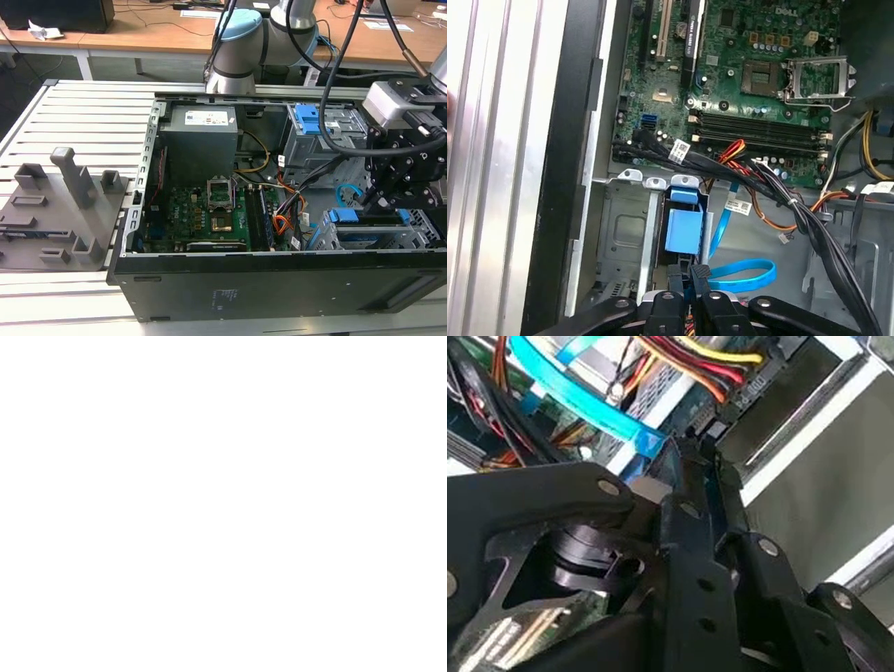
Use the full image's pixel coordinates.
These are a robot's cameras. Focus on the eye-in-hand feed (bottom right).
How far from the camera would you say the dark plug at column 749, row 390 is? 148 mm.
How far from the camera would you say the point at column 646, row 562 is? 109 mm.
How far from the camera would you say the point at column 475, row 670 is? 324 mm.
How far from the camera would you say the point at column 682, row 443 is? 148 mm.
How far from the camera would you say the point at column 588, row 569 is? 108 mm.
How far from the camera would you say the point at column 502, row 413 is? 247 mm.
